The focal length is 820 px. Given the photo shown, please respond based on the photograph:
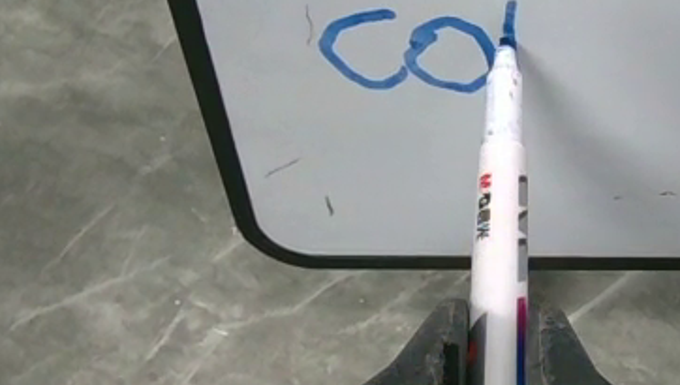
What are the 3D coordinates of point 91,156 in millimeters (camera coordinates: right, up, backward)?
(-77, 11, -290)

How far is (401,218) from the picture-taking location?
23.2cm

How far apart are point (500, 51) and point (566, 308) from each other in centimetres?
11.3

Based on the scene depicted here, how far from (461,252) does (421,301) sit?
0.04m

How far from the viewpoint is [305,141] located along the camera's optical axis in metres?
0.22

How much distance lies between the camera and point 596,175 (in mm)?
211

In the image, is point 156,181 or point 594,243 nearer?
point 594,243

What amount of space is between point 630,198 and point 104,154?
0.17 metres

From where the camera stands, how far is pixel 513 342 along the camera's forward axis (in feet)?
0.40

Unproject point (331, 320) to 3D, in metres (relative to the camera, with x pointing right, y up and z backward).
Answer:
(-0.002, -0.042, -0.272)

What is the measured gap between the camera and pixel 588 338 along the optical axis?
0.26 m

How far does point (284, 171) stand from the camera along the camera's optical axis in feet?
0.74

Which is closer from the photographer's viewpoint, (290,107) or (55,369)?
(290,107)

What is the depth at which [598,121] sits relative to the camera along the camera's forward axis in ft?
0.65

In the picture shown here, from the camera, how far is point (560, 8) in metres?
0.18

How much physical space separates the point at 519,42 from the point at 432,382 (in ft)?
0.35

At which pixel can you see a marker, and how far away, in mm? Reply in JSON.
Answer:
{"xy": [496, 230], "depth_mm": 145}
